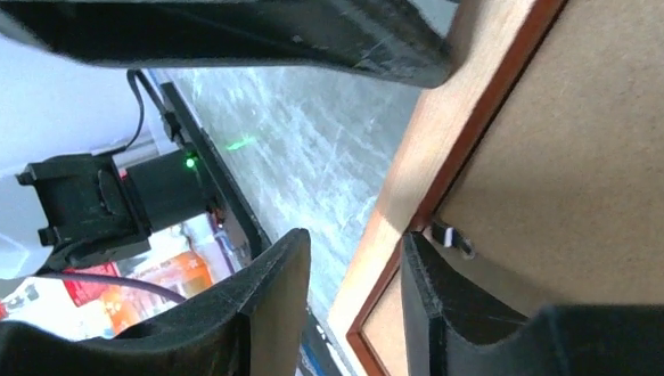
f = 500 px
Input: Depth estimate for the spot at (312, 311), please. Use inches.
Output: Its depth is about 14 inches.
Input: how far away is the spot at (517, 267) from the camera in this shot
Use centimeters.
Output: About 12 centimeters.
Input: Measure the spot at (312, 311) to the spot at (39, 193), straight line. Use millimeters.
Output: That's roughly 215 millimeters.
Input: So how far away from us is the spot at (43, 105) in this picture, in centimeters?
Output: I'd say 67 centimeters.
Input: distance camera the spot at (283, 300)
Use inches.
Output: The depth is 4 inches.
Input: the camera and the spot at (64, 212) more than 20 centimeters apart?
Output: Yes
